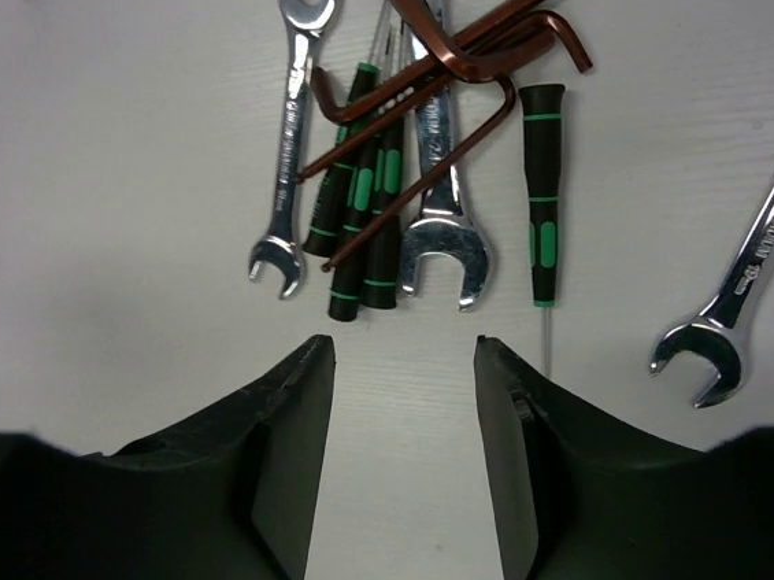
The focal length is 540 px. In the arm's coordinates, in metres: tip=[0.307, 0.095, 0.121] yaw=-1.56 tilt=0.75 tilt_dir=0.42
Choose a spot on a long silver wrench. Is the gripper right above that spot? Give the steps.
Long silver wrench: at (441, 229)
Spot straight below the gripper: (491, 274)
Error right in the image ≈ -0.024 m
Error up in the image ≈ 0.020 m
Image right, in the arm's axes = (cos(yaw), sin(yaw)) = (cos(-1.56), sin(-1.56)) = (0.011, -1.000)
Image up, in the arm's axes = (-sin(yaw), cos(yaw)) = (1.000, 0.011)
Move = error right · image right + error up · image up = -0.024 · (0.011, -1.000) + 0.020 · (1.000, 0.011) = (0.020, 0.024) m
New position = tip + move = (0.307, 0.095) + (0.020, 0.024) = (0.327, 0.119) m
Distance to move = √(0.020² + 0.024²) = 0.031 m
Lined up (within 0.02 m)? 0.031 ≥ 0.02, so no
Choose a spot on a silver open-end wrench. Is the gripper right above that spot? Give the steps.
Silver open-end wrench: at (715, 332)
Spot straight below the gripper: (491, 274)
Error right in the image ≈ 0.095 m
Error up in the image ≈ -0.020 m
Image right, in the arm's axes = (cos(yaw), sin(yaw)) = (cos(-1.56), sin(-1.56)) = (0.011, -1.000)
Image up, in the arm's axes = (-sin(yaw), cos(yaw)) = (1.000, 0.011)
Move = error right · image right + error up · image up = 0.095 · (0.011, -1.000) + (-0.020) · (1.000, 0.011) = (-0.019, -0.095) m
New position = tip + move = (0.307, 0.095) + (-0.019, -0.095) = (0.288, 0.000) m
Distance to move = √((-0.019)² + (-0.095)²) = 0.097 m
Lined up (within 0.02 m)? 0.097 ≥ 0.02, so no
